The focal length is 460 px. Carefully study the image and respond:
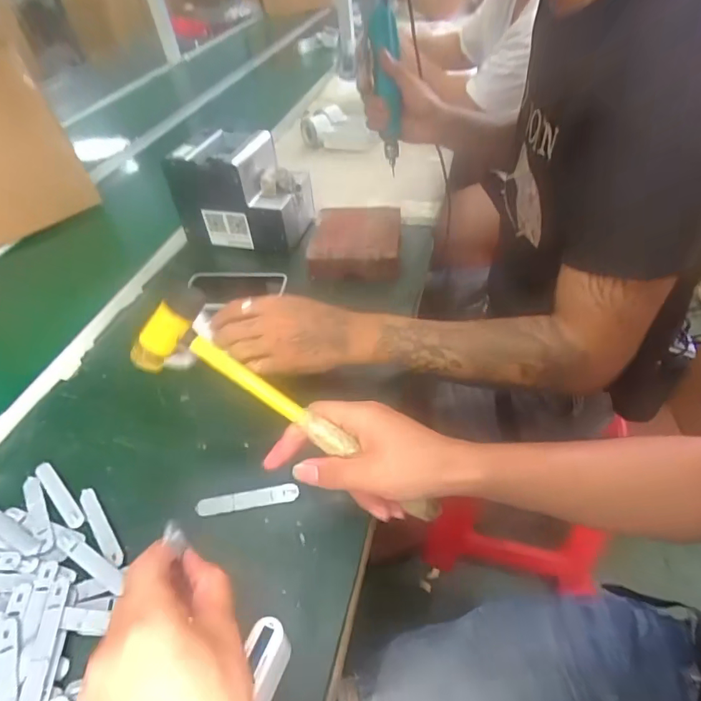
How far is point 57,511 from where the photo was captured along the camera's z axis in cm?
43.9

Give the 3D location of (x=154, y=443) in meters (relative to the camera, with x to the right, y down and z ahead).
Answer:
(-0.208, 0.099, 0.489)

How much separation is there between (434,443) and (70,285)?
0.951 m

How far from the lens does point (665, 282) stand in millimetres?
412

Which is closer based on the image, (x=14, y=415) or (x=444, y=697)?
(x=444, y=697)

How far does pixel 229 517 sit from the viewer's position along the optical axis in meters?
0.427

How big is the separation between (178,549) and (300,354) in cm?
23.2

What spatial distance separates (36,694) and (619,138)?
64.9 centimetres

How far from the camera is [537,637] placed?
1.389ft

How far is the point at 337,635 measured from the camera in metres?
0.355

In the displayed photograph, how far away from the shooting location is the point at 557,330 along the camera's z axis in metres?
0.461

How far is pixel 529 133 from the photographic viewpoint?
20.73 inches

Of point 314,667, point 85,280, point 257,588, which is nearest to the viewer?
point 314,667

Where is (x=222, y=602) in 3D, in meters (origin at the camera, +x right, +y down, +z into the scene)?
(-0.075, 0.148, 0.270)

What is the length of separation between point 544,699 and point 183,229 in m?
0.770

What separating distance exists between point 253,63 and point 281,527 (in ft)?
6.616

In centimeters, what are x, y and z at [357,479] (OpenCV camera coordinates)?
(0.5, 9.5, 33.8)

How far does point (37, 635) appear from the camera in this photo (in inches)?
13.96

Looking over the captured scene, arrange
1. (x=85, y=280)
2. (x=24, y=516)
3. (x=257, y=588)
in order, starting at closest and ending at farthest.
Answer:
(x=257, y=588) → (x=24, y=516) → (x=85, y=280)

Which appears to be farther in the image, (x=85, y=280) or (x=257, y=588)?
(x=85, y=280)

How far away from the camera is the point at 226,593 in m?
0.274

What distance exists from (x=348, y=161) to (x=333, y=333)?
70.5cm
